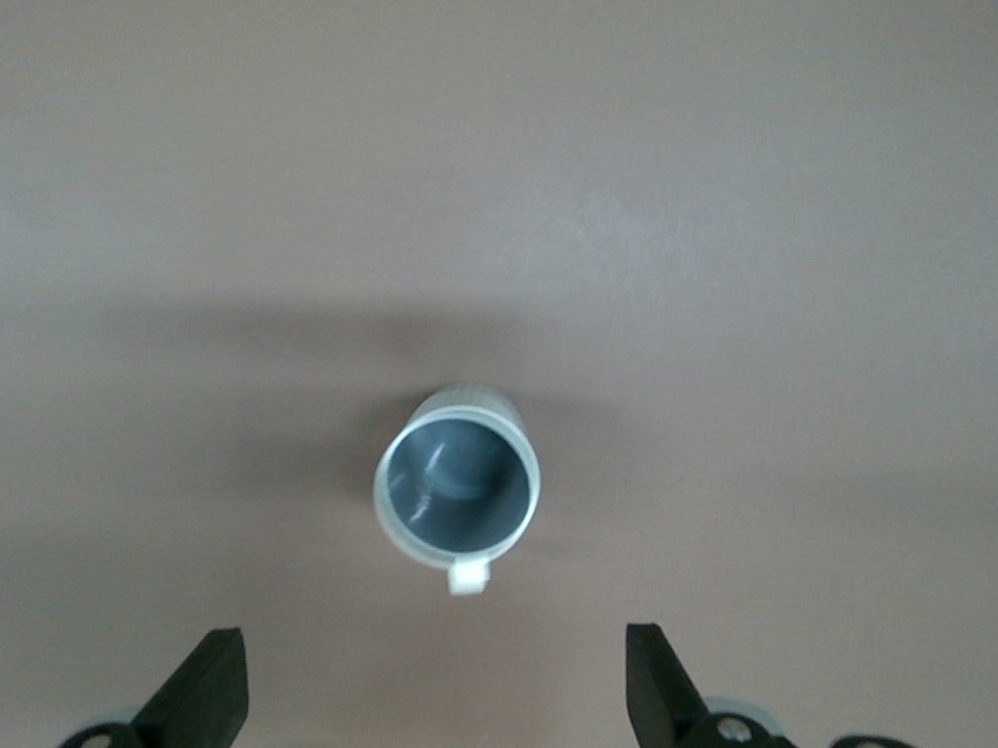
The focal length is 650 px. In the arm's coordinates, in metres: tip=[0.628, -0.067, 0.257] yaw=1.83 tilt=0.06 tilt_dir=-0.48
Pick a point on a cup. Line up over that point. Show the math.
Cup: pixel (455, 485)
Where the gripper would land: (473, 434)
Gap right in the image ≈ -0.012 m
Gap up in the image ≈ -0.035 m
Image right, in the arm's axes = (cos(yaw), sin(yaw)) = (cos(1.83), sin(1.83)) = (-0.256, 0.967)
Image up, in the arm's axes = (-sin(yaw), cos(yaw)) = (-0.967, -0.256)
Move = gap right · image right + gap up · image up = -0.012 · (-0.256, 0.967) + (-0.035) · (-0.967, -0.256) = (0.037, -0.003) m
New position = tip + move = (0.628, -0.067) + (0.037, -0.003) = (0.665, -0.070) m
Length of the move = √(0.037² + (-0.003)²) = 0.037 m
Lined up to begin with (within 0.02 m)? 0.037 ≥ 0.02, so no
